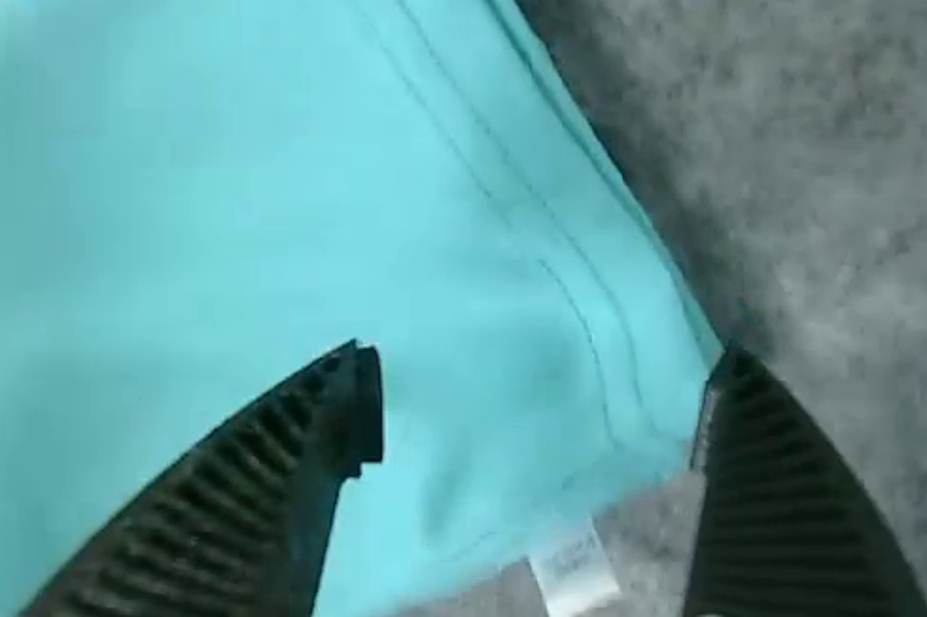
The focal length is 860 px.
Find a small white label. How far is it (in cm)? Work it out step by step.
Location: (572, 570)
Opposite edges: (555, 533), (588, 610)
Apparent span = sqrt((588 - 555)^2 + (610 - 533)^2) = 84 px
Real span ≈ 1.8 cm
Distance = focal length * real span / apparent span = 860 * 1.8 / 84 = 18.4 cm
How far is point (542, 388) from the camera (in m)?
0.169
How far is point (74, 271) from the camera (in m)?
0.178
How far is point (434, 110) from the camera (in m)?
0.162
